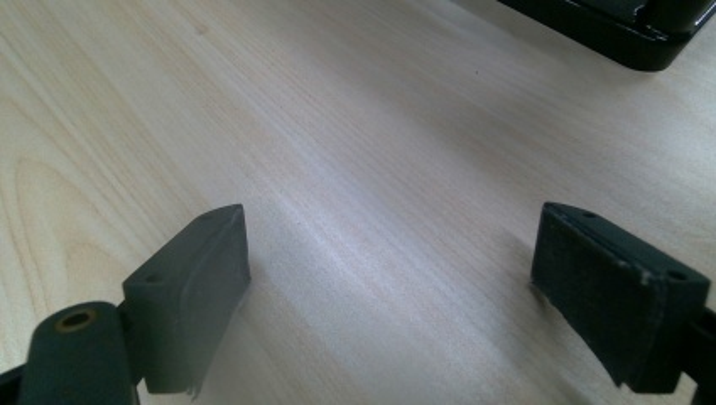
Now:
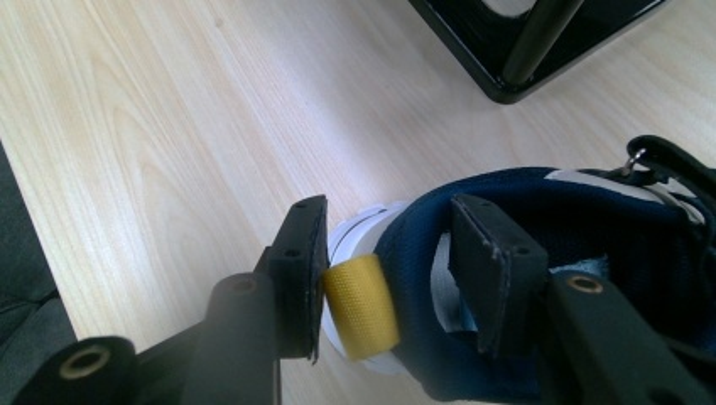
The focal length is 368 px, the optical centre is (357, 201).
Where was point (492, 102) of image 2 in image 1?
[633, 71]
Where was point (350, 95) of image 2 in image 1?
[427, 89]
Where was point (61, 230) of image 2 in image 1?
out of view
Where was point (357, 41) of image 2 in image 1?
[412, 27]
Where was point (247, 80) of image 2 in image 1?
[257, 90]
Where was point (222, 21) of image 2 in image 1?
[206, 27]
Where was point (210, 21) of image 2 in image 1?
[188, 29]
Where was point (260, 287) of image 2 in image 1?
on the gripper
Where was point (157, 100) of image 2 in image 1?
[103, 136]
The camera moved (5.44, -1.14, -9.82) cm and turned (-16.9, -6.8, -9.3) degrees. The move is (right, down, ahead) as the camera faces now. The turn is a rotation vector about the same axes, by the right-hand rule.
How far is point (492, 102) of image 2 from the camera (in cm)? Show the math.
In image 1: (633, 71)
Lens distortion: small
With the camera's turn undone = (633, 71) rotated by (16.9, 6.8, 9.3) degrees = (796, -27)
Disparity in x = 796 - 492 = 304 px
Pixels from centre = 796 - 357 = 439 px
Depth = (focal length * move right - pixels from centre * move ahead) / disparity = (368 * 5.44 - 439 * (-9.82)) / 304 = (2001.92 - (-4310.98)) / 304 = 6312.9 / 304 = 20.8 cm
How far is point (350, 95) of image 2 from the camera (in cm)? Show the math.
In image 1: (427, 89)
Lens distortion: small
With the camera's turn undone = (427, 89) rotated by (16.9, 6.8, 9.3) degrees = (519, -32)
Disparity in x = 519 - 350 = 169 px
Pixels from centre = 519 - 357 = 162 px
Depth = (focal length * move right - pixels from centre * move ahead) / disparity = (368 * 5.44 - 162 * (-9.82)) / 169 = (2001.92 - (-1590.84)) / 169 = 3592.76 / 169 = 21.3 cm
